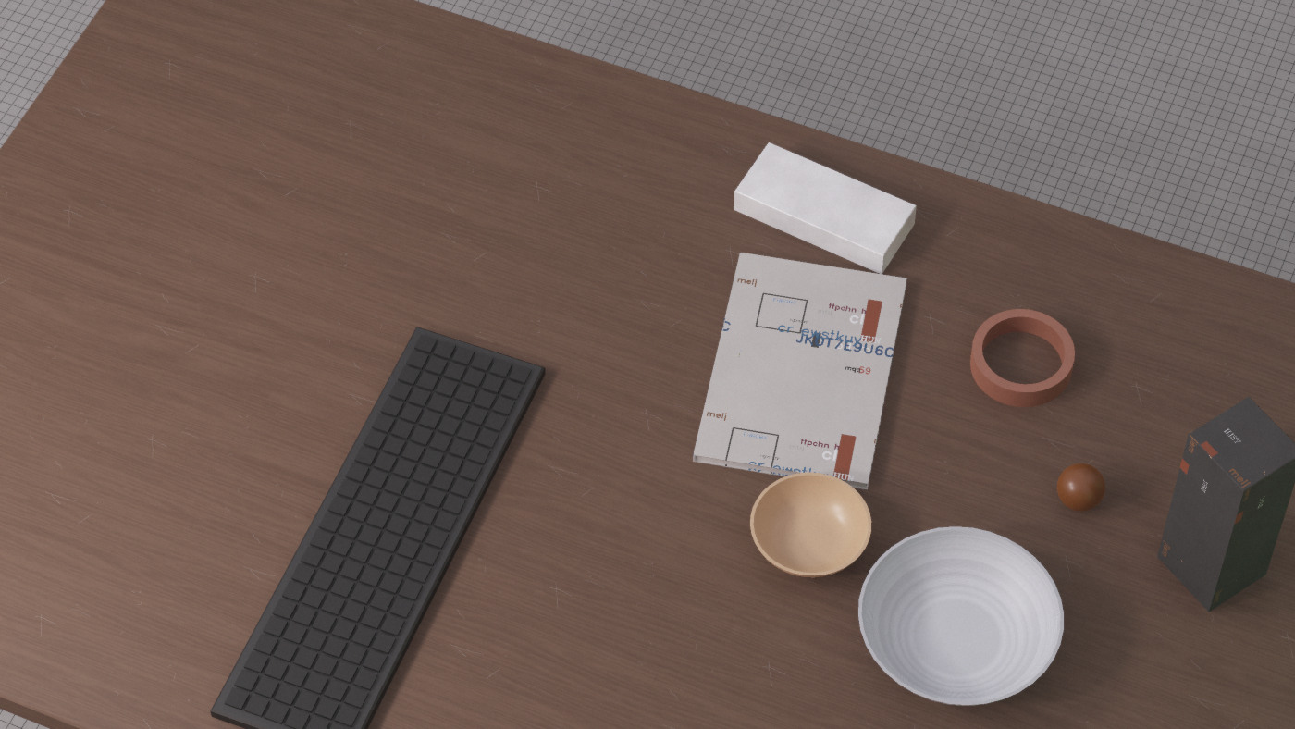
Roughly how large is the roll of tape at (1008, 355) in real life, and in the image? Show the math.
True size ≈ 9.3 cm
Edge pixels: (971, 350), (1072, 365)
Size in the image = √((1072 − 971)² + (365 − 350)²) = 102 px
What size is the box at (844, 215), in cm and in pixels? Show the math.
True size ≈ 16.5 cm
Edge pixels: (747, 173), (902, 241)
Size in the image = √((902 − 747)² + (241 − 173)²) = 169 px
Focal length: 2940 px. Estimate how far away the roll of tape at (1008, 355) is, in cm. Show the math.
Distance from the camera = focal length × true size ÷ size in the image = 2940 × 9.3 ÷ 102 = 268.1 cm
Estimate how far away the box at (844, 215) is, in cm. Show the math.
Distance from the camera = focal length × true size ÷ size in the image = 2940 × 16.5 ÷ 169 = 287.0 cm
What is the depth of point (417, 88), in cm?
293.2
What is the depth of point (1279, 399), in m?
2.708
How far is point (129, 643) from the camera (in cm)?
257.3
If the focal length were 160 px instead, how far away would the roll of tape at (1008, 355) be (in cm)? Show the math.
Distance from the camera = focal length × true size ÷ size in the image = 160 × 9.3 ÷ 102 = 14.6 cm
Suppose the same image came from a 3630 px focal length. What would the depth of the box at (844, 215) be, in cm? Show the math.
Distance from the camera = focal length × true size ÷ size in the image = 3630 × 16.5 ÷ 169 = 354.4 cm
